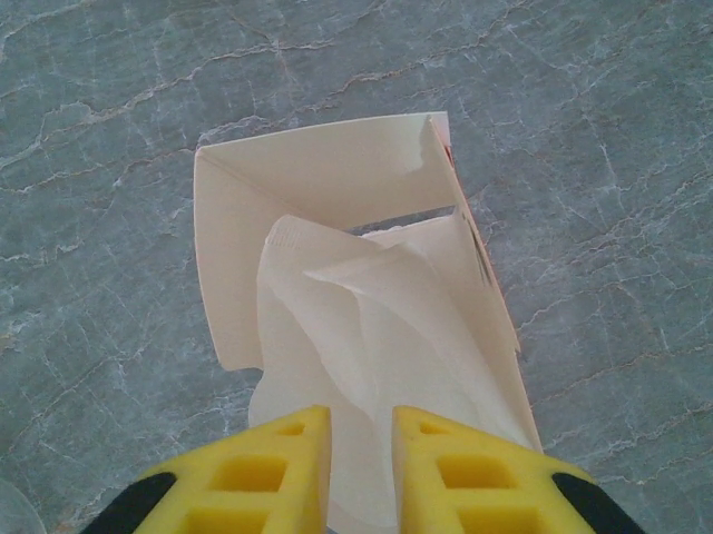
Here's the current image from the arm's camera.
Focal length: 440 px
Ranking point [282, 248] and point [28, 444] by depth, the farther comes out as point [28, 444].
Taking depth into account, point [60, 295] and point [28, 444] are 7.6 centimeters apart.
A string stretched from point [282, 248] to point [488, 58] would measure 17.5 centimeters.
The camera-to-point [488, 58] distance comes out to 22.1 centimeters.
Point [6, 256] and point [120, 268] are 6.7 centimeters apart.
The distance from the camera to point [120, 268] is 22.6 centimeters.
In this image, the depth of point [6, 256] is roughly 23.3 centimeters.
